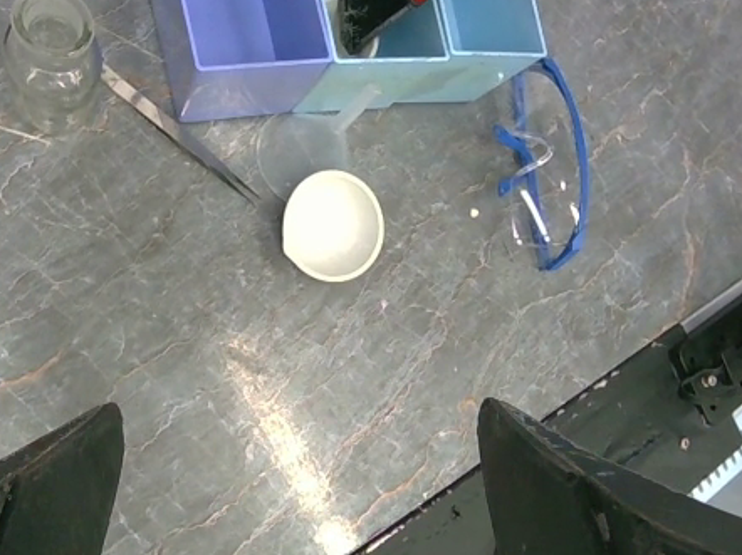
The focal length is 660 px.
Operator: I want to know how far the thin metal spatula is from the camera.
Robot: 382 millimeters.
Operator: In this image, is the white dome-shaped dish narrower than 83 millimeters?
Robot: Yes.
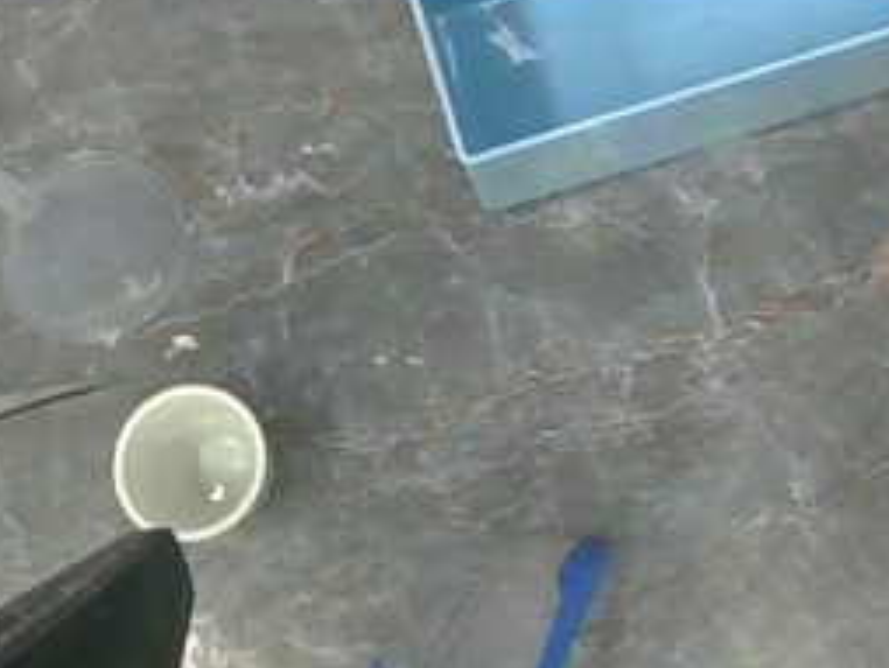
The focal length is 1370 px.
Operator: I want to know how far the tiny white cup is from the camera.
Robot: 417 millimeters.
Operator: In this image, is the tiny white cup narrower than 100 millimeters?
Robot: Yes.
